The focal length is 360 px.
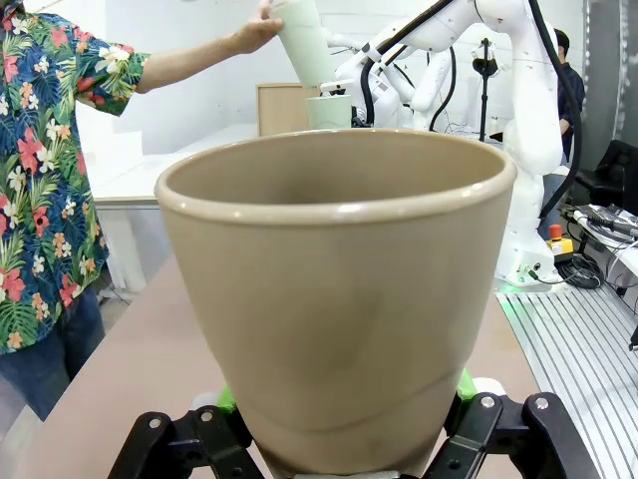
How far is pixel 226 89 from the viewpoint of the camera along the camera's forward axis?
3.35 meters

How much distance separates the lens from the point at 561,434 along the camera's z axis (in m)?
0.07

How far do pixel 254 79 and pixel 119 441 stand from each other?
3.59 metres

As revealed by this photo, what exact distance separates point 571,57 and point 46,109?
4267mm

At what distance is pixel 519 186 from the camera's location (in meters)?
0.75

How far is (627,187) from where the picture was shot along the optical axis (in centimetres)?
186.0

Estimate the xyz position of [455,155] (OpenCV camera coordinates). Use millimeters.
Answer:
(37, -25, 92)

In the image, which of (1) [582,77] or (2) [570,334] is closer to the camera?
(2) [570,334]

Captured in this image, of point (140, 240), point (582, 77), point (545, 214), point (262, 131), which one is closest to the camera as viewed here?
point (545, 214)

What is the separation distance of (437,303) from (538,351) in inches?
28.43

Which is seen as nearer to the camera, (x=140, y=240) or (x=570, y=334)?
(x=570, y=334)

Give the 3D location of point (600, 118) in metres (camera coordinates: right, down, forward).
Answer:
(2.810, -1.276, 2.674)

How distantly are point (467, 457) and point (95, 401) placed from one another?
1.468 feet

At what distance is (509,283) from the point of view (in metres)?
0.82

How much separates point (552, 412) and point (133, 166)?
165.1cm

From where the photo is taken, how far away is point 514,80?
2.145 ft

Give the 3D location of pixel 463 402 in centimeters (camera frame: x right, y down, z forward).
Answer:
(4.3, 4.7, 9.7)

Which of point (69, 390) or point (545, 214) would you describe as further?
point (545, 214)

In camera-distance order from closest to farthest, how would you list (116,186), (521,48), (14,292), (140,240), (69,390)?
(69,390), (14,292), (521,48), (116,186), (140,240)

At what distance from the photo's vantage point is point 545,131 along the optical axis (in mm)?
631

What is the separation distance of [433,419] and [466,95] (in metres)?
3.27

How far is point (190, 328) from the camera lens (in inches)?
19.45

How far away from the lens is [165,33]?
2.00 metres
